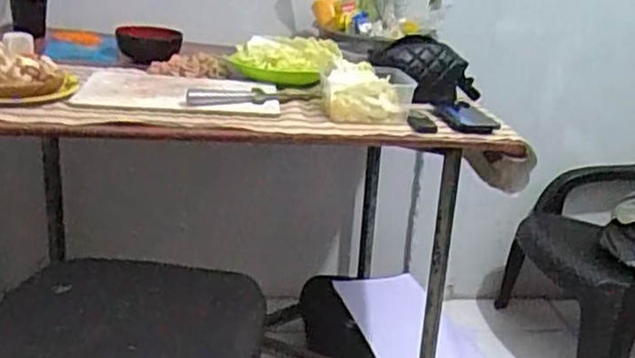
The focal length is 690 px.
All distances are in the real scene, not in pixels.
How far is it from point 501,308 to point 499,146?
1.129m

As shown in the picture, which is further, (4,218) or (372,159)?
(372,159)

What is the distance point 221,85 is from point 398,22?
0.510 meters

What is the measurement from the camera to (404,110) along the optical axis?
4.334 ft

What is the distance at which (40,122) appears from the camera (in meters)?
1.129

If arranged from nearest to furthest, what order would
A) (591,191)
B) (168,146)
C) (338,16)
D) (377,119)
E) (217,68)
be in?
(168,146) < (377,119) < (217,68) < (338,16) < (591,191)

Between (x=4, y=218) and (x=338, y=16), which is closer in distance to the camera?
(x=4, y=218)

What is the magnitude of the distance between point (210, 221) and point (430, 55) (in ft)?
1.828

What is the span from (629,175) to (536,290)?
451mm

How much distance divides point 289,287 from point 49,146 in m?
1.144

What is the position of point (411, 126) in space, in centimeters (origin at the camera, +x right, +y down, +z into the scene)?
(16.5, -9.2, 121.5)

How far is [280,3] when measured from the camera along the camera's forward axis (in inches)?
69.33

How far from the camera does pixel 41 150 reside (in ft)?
3.694

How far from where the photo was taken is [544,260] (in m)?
2.106

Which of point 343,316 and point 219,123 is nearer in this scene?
point 219,123

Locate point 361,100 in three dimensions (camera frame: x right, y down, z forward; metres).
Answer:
(0.079, -0.141, 1.243)

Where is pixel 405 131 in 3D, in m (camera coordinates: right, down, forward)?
(0.151, -0.081, 1.186)

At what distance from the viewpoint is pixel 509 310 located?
2186 millimetres

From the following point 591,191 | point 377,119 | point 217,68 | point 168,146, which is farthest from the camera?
point 591,191

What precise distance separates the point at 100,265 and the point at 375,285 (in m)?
1.001

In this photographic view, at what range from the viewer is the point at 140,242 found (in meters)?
1.257

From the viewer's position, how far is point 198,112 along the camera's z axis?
1.200 meters

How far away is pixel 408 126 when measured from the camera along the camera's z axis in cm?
120.9
